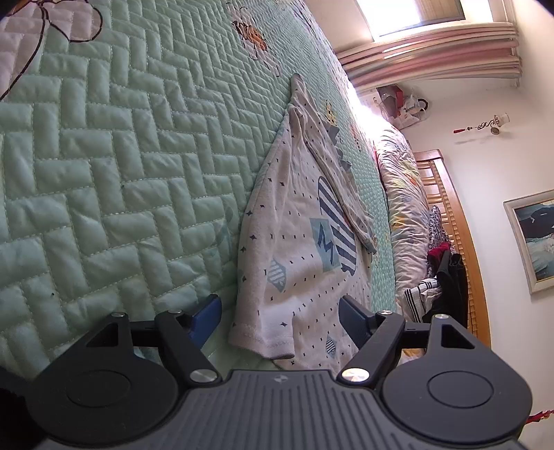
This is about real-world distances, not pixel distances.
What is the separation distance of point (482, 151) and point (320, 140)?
223.1 centimetres

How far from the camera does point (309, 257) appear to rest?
0.891 ft

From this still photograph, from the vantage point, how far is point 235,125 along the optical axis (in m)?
0.20

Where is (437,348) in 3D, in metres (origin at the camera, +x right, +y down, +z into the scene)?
(0.049, 0.034, 0.065)

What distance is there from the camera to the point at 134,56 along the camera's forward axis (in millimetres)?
115

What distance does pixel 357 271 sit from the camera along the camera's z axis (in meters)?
0.43

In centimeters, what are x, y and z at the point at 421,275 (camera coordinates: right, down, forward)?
(57.8, 14.8, 94.3)

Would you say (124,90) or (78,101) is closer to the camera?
(78,101)

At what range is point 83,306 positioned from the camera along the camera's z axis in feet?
0.27

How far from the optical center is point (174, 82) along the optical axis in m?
0.15

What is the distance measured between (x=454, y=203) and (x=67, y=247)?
200.2 centimetres

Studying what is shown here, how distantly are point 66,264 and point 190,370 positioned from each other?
0.07 m

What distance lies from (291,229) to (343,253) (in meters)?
0.15

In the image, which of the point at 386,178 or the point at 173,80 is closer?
the point at 173,80

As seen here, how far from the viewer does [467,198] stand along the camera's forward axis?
1.61 meters

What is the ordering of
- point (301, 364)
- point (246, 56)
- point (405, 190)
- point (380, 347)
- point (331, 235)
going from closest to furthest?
1. point (380, 347)
2. point (301, 364)
3. point (246, 56)
4. point (331, 235)
5. point (405, 190)

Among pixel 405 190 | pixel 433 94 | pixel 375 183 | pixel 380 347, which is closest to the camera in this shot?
pixel 380 347

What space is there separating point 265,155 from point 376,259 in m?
0.53

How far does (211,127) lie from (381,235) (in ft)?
2.50

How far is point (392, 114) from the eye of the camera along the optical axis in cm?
215.6

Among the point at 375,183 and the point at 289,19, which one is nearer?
the point at 289,19

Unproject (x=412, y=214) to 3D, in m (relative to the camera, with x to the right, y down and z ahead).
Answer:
(0.626, -0.119, 1.112)

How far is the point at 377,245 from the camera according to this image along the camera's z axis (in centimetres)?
72.9
